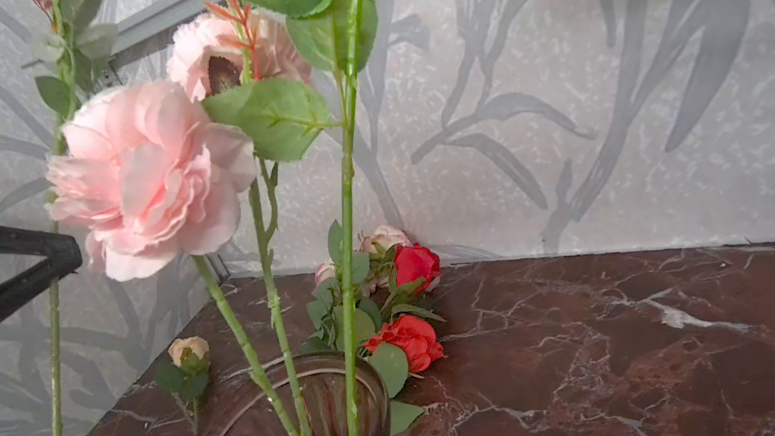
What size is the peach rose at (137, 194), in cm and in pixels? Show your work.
True size ≈ 7.0 cm
Edge pixels: (88, 261), (201, 109)
Size in the image = √((201 - 88)² + (261 - 109)²) = 189 px
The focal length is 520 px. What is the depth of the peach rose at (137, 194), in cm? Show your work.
Depth = focal length · true size / size in the image = 520 · 7.0 / 189 = 19.3 cm
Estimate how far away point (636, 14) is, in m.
0.475
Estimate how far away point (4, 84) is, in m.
0.714
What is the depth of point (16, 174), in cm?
72.3
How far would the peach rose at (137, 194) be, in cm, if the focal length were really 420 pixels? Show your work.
Depth = focal length · true size / size in the image = 420 · 7.0 / 189 = 15.6 cm
